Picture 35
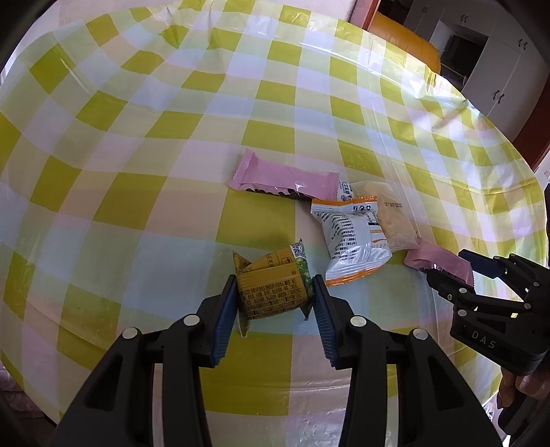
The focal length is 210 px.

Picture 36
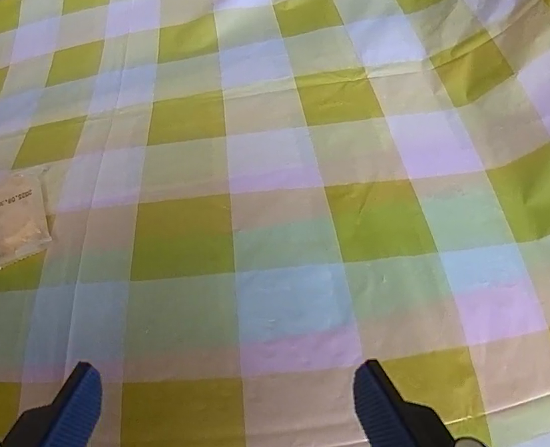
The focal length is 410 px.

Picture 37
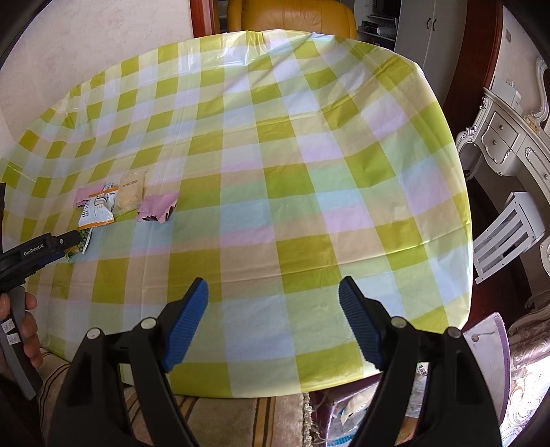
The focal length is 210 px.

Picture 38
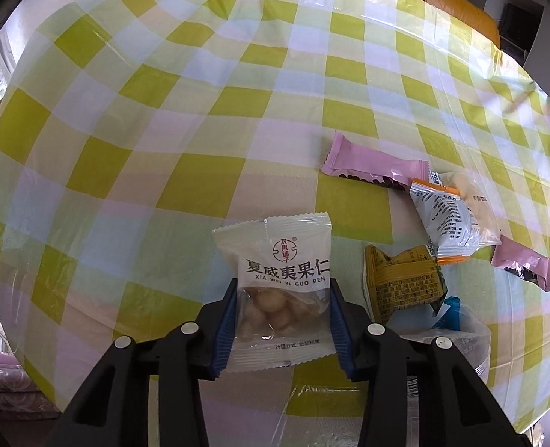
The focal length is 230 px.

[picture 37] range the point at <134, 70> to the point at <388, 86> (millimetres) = 575
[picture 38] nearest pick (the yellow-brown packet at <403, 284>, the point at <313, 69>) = yellow-brown packet at <403, 284>
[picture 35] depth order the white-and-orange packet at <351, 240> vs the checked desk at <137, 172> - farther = checked desk
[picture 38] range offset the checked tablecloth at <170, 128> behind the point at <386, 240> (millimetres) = 50
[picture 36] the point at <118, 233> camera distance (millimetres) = 228
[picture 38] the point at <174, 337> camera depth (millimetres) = 72
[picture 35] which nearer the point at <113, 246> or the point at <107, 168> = point at <113, 246>
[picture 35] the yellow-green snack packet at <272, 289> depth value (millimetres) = 107
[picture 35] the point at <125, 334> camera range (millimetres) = 61
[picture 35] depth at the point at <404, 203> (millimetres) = 211
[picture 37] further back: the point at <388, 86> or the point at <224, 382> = point at <388, 86>
